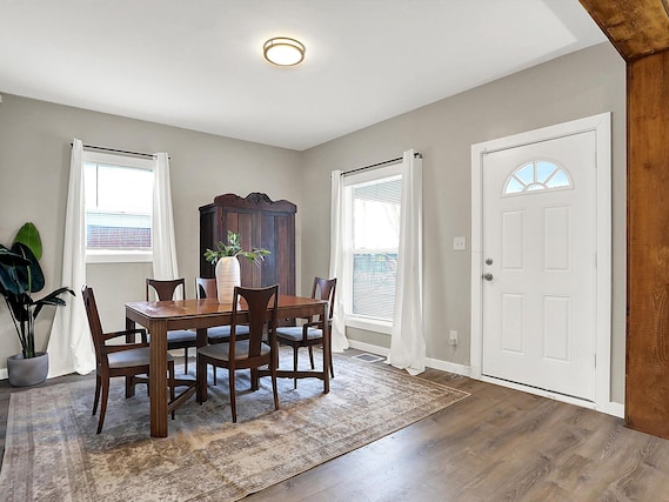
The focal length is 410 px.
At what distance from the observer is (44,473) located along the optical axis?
2.06m

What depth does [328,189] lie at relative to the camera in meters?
5.37

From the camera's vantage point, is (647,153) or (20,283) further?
(20,283)

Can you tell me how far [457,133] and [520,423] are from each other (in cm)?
251

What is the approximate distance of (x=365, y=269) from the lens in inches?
195

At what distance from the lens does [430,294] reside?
4.04 meters

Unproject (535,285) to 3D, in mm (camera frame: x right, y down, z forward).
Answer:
(1621, 274, 3282)

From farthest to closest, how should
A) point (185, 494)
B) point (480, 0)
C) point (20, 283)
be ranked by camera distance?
point (20, 283) > point (480, 0) > point (185, 494)

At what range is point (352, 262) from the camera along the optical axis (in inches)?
201

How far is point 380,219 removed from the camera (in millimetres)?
4755

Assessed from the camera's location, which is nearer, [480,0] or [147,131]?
[480,0]

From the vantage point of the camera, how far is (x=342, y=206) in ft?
16.5

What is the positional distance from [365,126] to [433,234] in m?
1.61

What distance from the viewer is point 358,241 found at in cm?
504

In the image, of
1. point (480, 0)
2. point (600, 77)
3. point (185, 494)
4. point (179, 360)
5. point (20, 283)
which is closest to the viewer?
point (185, 494)

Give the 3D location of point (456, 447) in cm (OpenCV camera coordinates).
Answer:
(71, 114, 235)

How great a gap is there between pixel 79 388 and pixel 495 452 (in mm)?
3228

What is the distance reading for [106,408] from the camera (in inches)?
106

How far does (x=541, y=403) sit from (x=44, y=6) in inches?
167

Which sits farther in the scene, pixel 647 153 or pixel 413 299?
pixel 413 299

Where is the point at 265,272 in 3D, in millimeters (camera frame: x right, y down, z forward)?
(-828, 252, 4854)

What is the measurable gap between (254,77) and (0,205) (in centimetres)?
259

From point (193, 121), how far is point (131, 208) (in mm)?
1177
